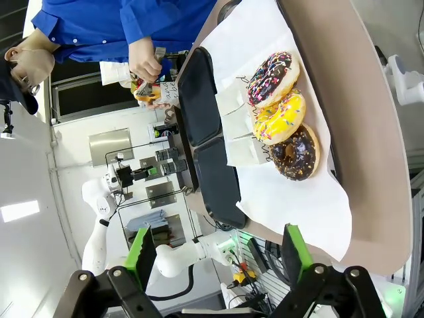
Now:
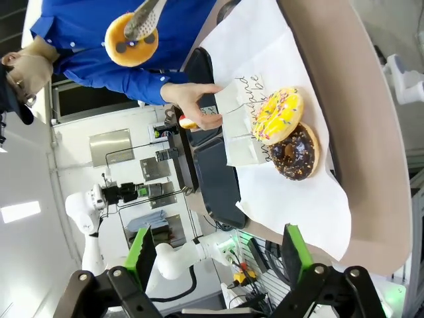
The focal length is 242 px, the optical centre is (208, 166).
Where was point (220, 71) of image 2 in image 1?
[220, 71]
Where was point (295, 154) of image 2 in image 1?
[295, 154]
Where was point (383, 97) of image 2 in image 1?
[384, 97]
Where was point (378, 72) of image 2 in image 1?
[379, 72]
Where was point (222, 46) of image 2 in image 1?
[223, 46]
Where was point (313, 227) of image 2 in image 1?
[314, 227]
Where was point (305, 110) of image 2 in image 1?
[307, 111]
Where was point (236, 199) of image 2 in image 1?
[236, 199]
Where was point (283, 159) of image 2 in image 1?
[284, 160]
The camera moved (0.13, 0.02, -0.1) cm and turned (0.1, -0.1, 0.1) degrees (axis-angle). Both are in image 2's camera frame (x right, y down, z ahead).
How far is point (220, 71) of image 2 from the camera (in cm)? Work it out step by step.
Same point in image 1: (220, 71)
Lens distortion: too large to triangulate
Depth by eye ≈ 54.4 cm
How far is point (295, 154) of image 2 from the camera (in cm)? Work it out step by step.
Same point in image 1: (295, 154)
Lens distortion: too large to triangulate
Depth by eye ≈ 35.0 cm
